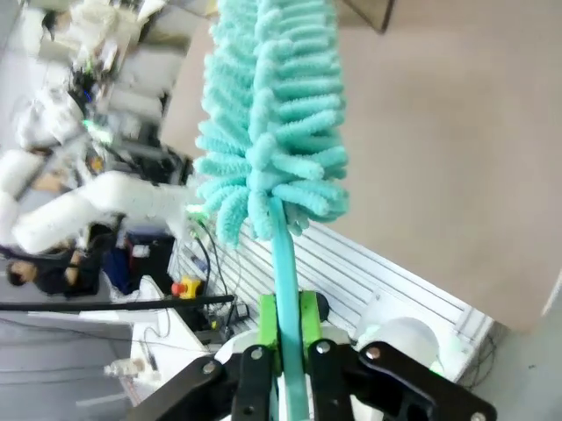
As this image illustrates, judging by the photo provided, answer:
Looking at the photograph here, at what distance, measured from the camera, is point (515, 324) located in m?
0.302

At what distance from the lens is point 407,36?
1.523 feet

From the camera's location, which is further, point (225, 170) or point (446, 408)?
point (225, 170)

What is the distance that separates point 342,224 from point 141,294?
2.637 feet

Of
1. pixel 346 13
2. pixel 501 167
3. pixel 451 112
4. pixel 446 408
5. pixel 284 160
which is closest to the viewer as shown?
pixel 446 408

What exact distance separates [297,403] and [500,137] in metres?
0.417

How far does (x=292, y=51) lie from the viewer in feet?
0.428

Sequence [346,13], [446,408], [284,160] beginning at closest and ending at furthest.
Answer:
[446,408], [284,160], [346,13]

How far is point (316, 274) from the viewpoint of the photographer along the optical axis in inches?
25.79

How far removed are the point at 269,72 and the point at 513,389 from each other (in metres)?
1.318

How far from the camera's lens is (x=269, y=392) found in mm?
84

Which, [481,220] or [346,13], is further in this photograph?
[346,13]

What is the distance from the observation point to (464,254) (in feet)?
1.232

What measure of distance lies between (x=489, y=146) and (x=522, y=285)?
18.7cm

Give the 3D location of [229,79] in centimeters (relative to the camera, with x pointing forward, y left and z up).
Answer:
(13.5, 2.0, 6.4)

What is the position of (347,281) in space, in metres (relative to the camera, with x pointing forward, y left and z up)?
(0.590, -0.138, -0.115)

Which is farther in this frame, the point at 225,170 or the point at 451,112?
the point at 451,112

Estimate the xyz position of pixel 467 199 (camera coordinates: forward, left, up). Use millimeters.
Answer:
(379, -261, 28)

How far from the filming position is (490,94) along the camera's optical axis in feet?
1.152

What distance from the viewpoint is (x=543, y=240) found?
0.289 m

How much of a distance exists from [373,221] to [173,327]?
69.8 cm

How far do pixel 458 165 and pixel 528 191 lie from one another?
4.34 inches

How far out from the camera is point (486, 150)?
358 mm
